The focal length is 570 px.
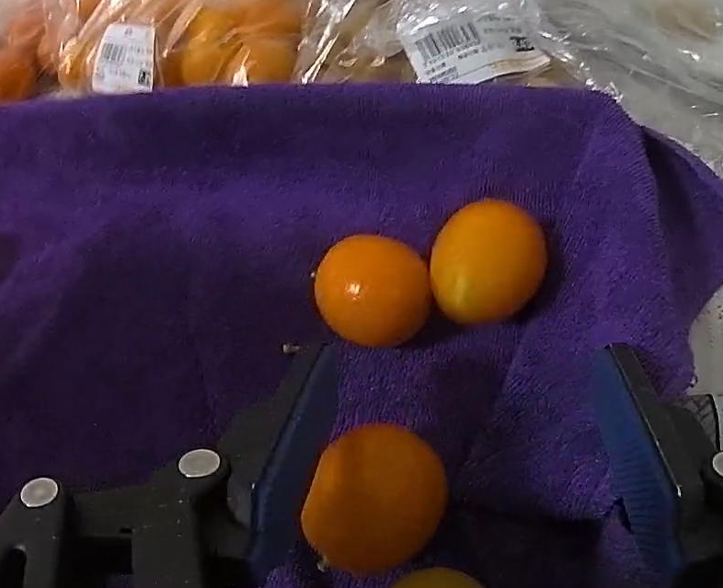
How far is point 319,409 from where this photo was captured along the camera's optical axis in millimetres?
101

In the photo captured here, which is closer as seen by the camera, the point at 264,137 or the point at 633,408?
the point at 633,408

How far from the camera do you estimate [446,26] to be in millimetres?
190

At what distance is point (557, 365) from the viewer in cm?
13.5

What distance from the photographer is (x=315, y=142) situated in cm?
19.4

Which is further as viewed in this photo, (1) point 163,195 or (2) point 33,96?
(2) point 33,96

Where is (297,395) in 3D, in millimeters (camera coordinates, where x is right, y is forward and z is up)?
(-11, 98, -18)

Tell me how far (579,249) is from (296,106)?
0.109 m

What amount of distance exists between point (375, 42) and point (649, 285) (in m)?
0.136

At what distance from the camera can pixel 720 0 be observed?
184 mm

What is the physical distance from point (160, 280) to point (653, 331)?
0.520 ft

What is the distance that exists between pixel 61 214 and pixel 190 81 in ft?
0.283

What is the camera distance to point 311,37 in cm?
22.5

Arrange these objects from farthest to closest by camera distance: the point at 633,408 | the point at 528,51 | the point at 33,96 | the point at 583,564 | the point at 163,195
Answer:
1. the point at 33,96
2. the point at 163,195
3. the point at 528,51
4. the point at 583,564
5. the point at 633,408

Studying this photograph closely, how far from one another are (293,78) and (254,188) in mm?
55

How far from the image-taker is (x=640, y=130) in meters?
0.164

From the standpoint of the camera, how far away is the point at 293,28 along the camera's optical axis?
24.3 centimetres

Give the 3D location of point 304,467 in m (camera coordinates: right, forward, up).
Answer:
(-0.010, 0.092, -0.029)

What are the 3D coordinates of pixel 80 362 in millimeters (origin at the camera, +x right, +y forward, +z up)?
(-99, 181, -26)

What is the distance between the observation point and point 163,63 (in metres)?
0.241

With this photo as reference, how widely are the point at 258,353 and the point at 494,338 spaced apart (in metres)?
0.070

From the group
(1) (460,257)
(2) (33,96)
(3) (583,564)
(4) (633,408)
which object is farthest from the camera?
(2) (33,96)

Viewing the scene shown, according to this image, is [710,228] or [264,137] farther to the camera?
[264,137]
